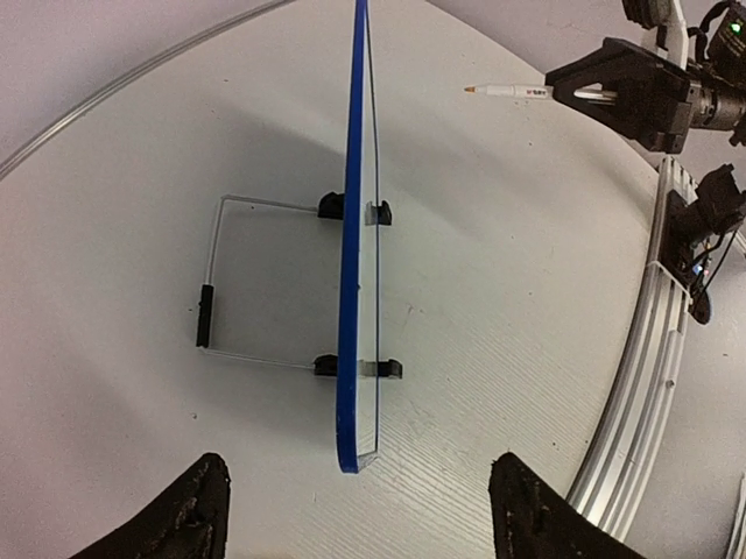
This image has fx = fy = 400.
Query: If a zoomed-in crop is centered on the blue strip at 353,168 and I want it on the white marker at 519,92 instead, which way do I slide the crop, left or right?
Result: Right.
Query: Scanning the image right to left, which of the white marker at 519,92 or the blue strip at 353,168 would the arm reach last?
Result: The blue strip.
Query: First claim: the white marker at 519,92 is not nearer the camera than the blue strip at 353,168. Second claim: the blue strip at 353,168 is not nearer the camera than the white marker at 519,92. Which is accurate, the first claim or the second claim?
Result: The first claim.
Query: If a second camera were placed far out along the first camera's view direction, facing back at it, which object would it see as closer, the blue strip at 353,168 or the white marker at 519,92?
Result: The white marker.
